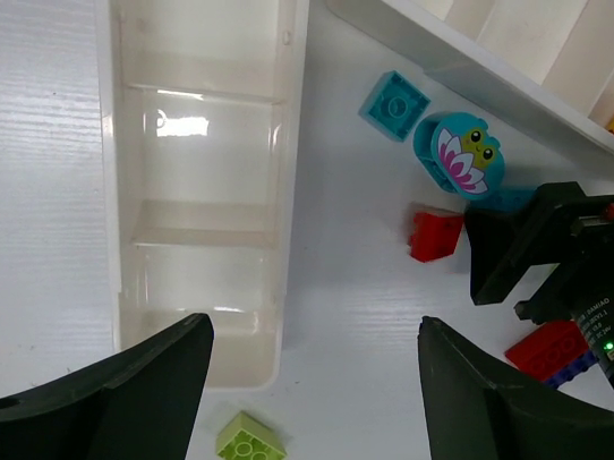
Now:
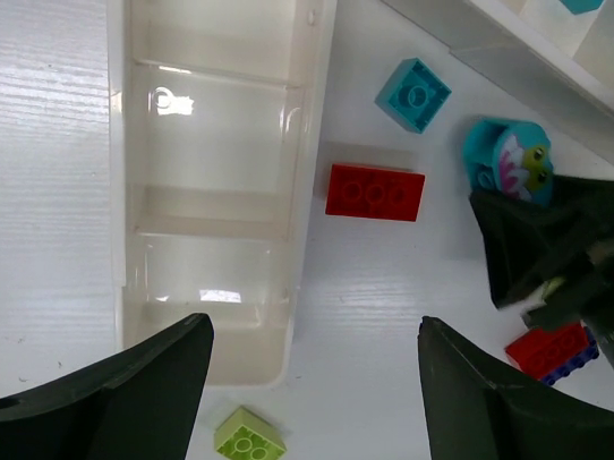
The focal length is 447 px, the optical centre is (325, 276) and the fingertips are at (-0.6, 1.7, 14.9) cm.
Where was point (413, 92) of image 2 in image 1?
[393, 103]
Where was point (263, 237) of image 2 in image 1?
[253, 245]
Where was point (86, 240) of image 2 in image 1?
[90, 252]
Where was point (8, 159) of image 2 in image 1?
[19, 179]
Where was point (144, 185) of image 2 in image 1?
[141, 199]
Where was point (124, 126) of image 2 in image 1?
[115, 144]
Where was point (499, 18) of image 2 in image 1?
[454, 44]
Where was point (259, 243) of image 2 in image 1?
[251, 251]
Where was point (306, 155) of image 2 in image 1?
[286, 165]
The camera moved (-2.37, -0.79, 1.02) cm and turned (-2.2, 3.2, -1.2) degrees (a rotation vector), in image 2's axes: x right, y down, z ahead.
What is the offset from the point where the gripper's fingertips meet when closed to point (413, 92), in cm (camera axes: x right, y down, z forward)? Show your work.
Same point in image 1: (393, 103)
Lens distortion: small
Without the rotation = (393, 103) rotated by (2.2, -3.2, 1.2) degrees = (372, 86)
Disparity in x = 372 - 413 = -41 px
Pixels from centre = 372 - 325 = 47 px
Depth = (focal length * move right - pixels from centre * move ahead) / disparity = (447 * (-2.37) - 47 * 1.02) / (-41) = (-1059.39 - 47.94) / (-41) = -1107.33 / (-41) = 27.0 cm
Right of the camera = (x - centre x) * depth / focal length = (413 - 325) * 27.0 / 447 = 5.3 cm
Down from the camera = (y - centre y) * depth / focal length = (92 - 276) * 27.0 / 447 = -11.1 cm
From the fingertips = (right, down, depth) - fingertips = (5.3, -11.1, 27.0) - (-0.6, 1.7, 14.9) = (5.9, -12.8, 12.1) cm
Is that point where the fingertips would close? no
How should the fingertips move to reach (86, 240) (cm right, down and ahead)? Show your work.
Same point in image 1: (90, 252)
Lens distortion: small
Without the rotation = (90, 252) rotated by (2.2, -3.2, 1.2) degrees = (57, 228)
Disparity in x = 57 - 86 = -29 px
Pixels from centre = 57 - 325 = -268 px
Depth = (focal length * move right - pixels from centre * move ahead) / disparity = (447 * (-2.37) - (-268) * 1.02) / (-29) = (-1059.39 - (-273.36)) / (-29) = -786.03 / (-29) = 27.1 cm
Right of the camera = (x - centre x) * depth / focal length = (86 - 325) * 27.1 / 447 = -14.5 cm
Down from the camera = (y - centre y) * depth / focal length = (240 - 276) * 27.1 / 447 = -2.2 cm
From the fingertips = (right, down, depth) - fingertips = (-14.5, -2.2, 27.1) - (-0.6, 1.7, 14.9) = (-13.9, -3.9, 12.2) cm
Is that point where the fingertips would close? no
